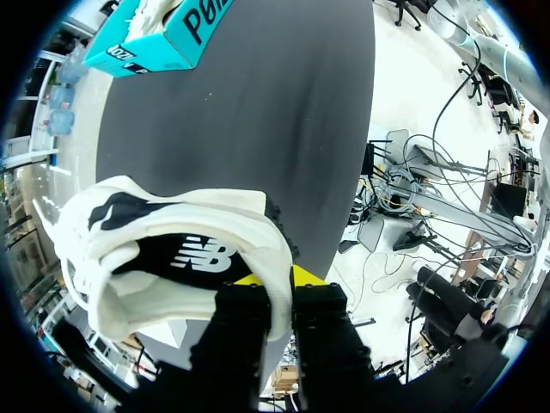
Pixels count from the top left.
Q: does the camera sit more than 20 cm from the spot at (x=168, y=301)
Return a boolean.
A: False
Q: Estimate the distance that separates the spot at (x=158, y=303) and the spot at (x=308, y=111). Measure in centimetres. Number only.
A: 38.2
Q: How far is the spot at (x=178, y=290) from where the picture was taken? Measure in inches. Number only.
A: 4.2
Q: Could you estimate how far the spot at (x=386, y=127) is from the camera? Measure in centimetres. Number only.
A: 105.9
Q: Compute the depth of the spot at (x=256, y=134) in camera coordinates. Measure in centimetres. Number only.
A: 33.9
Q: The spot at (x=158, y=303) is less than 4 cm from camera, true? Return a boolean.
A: False
